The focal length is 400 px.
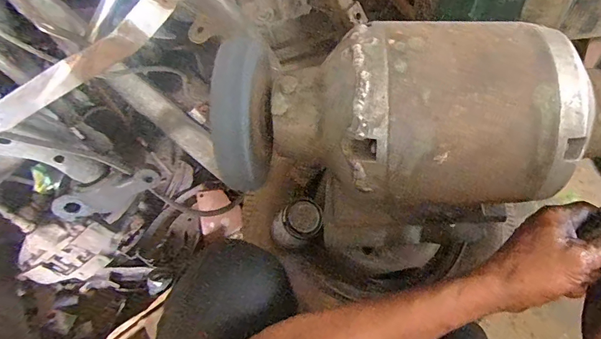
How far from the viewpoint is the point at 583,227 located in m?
0.337

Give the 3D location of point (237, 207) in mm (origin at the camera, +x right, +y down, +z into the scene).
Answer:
(-114, 70, 784)

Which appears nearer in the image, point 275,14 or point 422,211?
point 422,211

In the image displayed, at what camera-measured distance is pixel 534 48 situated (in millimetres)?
269

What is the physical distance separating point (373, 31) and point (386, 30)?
0.034 feet

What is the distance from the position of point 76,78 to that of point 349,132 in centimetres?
36.0

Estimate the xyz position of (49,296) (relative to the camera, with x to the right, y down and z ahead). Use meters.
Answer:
(-0.450, 0.227, 0.815)

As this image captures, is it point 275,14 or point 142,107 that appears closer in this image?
point 142,107

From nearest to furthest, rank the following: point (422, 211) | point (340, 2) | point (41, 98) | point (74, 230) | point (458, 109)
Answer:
point (458, 109), point (422, 211), point (41, 98), point (74, 230), point (340, 2)

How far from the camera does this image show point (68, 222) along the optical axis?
26.45 inches

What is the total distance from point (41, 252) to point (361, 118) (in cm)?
61.5

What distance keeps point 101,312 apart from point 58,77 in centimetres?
50.4

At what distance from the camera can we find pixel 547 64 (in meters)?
0.263

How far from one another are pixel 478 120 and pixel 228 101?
0.188 meters

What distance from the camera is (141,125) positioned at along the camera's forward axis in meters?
0.837

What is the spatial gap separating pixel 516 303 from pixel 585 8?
28.32 inches

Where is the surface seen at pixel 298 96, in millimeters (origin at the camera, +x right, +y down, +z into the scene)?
(0, -60, 321)

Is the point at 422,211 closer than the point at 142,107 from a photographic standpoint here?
Yes

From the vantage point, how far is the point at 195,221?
2.728 feet

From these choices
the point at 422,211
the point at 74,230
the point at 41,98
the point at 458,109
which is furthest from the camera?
the point at 74,230

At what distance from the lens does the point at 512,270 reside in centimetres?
32.2

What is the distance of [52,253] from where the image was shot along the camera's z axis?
26.49 inches

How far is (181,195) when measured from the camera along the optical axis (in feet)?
2.792
